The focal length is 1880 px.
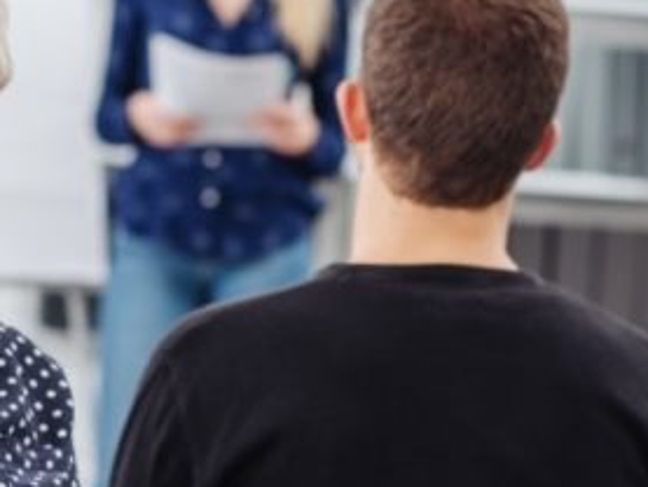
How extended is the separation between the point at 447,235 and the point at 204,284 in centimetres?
192

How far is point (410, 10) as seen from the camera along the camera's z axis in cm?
196

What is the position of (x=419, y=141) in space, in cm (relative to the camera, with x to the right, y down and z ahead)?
(10, -10, 194)

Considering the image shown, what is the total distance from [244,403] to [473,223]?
31cm

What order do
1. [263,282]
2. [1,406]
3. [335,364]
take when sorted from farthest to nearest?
[263,282]
[335,364]
[1,406]

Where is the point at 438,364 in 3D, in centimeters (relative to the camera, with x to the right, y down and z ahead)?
(11, 12, 184)

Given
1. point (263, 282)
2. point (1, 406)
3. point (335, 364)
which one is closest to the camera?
point (1, 406)

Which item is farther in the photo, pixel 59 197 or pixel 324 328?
pixel 59 197

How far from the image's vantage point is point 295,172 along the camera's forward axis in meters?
3.78

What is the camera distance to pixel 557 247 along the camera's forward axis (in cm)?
421

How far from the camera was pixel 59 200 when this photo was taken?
4085 mm

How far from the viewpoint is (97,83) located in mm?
4132

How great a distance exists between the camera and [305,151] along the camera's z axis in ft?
12.1

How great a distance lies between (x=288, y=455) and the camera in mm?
1819

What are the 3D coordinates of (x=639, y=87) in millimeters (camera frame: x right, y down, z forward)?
(708, -348, 4216)

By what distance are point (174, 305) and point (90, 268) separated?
0.39m

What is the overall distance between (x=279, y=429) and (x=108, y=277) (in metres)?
2.16

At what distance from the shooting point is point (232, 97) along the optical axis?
142 inches

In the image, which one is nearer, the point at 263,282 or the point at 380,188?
the point at 380,188

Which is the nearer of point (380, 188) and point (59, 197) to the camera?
point (380, 188)

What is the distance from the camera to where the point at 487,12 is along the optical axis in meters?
1.95

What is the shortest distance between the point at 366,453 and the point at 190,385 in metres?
0.19

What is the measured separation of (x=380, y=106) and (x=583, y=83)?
7.63ft
